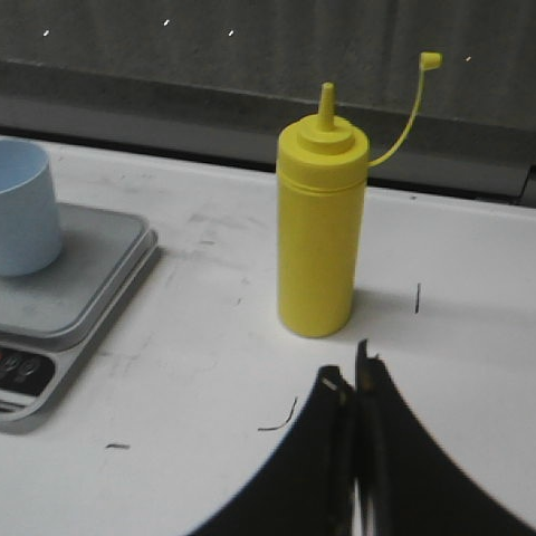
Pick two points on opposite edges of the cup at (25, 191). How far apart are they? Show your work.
Actual span ~ 10.0 cm
Edges: (25, 142), (25, 275)
Span in the image = 275 - 142 = 133 px
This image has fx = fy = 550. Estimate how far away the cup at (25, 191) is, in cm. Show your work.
Distance from the camera = focal length * actual span / span in the image = 550 * 10.0 / 133 = 41.4 cm
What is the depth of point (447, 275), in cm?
52.0
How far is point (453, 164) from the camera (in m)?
0.598
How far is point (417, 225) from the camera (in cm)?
57.5
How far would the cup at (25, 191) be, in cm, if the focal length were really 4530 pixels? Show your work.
Distance from the camera = focal length * actual span / span in the image = 4530 * 10.0 / 133 = 340.6 cm
